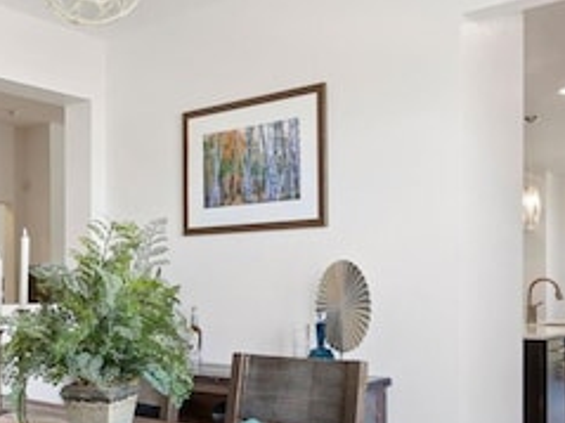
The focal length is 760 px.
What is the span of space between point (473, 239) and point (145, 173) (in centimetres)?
181

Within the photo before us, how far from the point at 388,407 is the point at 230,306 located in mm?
968

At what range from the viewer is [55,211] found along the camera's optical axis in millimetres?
7091

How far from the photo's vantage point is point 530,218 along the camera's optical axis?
9387 millimetres

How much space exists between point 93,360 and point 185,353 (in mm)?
244

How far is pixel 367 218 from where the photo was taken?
3516 millimetres

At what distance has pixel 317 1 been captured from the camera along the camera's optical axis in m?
3.74

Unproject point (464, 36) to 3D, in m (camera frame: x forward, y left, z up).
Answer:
(3.40, -0.70, 0.68)

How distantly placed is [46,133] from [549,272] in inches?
271

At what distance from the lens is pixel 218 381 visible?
333 cm

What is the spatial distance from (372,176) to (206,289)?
1053mm

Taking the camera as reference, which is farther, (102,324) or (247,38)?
(247,38)

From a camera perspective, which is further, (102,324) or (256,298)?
(256,298)

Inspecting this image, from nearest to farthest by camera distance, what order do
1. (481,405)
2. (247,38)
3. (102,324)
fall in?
1. (102,324)
2. (481,405)
3. (247,38)

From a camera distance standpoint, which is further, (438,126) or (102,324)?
(438,126)

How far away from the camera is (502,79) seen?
3.72m

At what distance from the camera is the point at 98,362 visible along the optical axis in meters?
1.56

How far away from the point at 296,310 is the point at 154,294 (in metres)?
2.07

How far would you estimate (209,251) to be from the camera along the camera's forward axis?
3982 millimetres

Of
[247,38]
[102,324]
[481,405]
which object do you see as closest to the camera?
[102,324]

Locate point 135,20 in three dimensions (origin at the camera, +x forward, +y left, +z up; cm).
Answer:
(427, 82, 104)

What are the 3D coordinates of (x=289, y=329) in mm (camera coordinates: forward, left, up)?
(3703, -22, -575)

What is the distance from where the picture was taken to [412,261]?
3.39 m
